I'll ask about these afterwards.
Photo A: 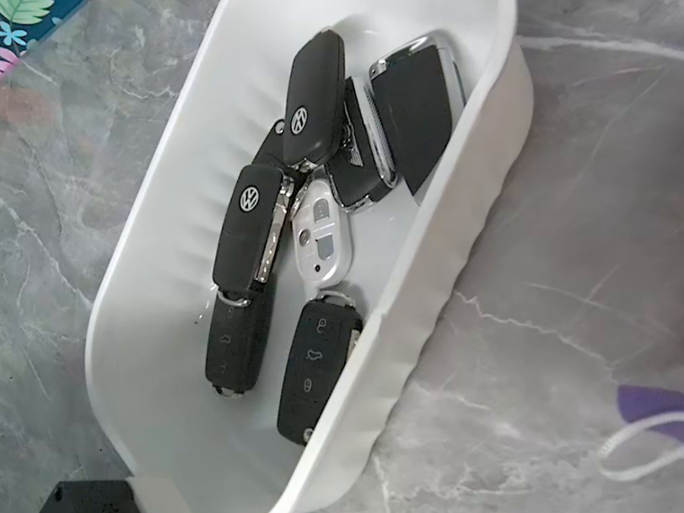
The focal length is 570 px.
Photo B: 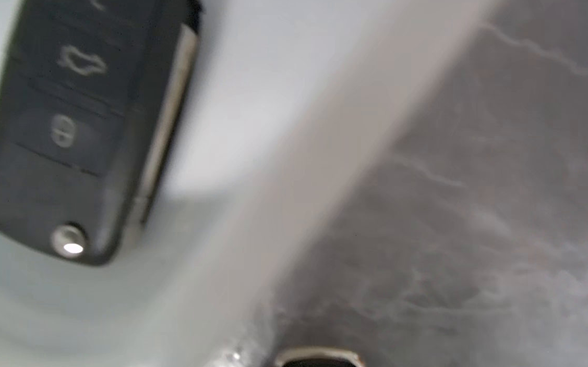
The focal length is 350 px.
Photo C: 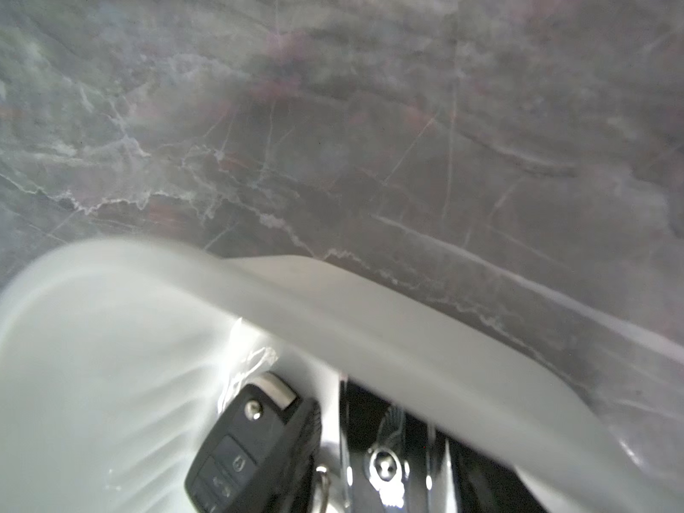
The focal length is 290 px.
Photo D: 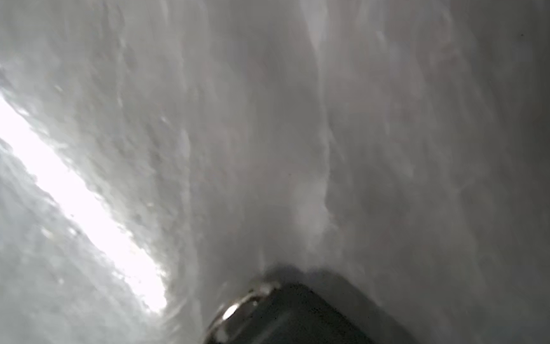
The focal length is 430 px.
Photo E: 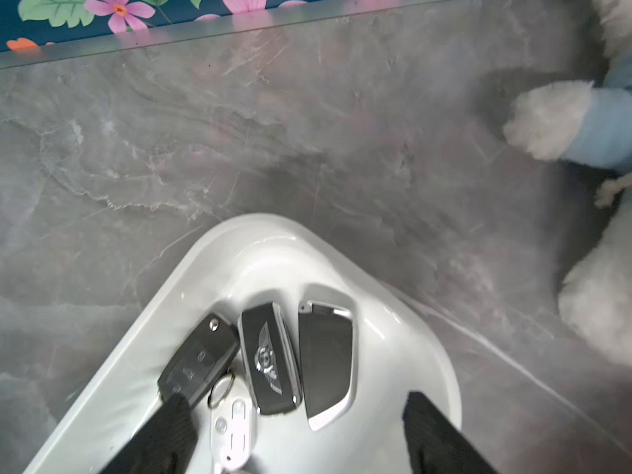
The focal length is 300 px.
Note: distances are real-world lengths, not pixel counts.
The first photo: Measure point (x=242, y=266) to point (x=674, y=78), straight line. approximately 19.6 centimetres
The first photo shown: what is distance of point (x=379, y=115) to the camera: approximately 28.4 centimetres
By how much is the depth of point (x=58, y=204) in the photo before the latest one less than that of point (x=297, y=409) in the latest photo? 10.8 centimetres
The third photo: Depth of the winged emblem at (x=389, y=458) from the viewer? approximately 8.6 centimetres
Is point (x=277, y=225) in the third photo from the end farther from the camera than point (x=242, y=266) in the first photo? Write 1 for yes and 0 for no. 0
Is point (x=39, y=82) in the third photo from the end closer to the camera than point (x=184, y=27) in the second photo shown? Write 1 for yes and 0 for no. 0
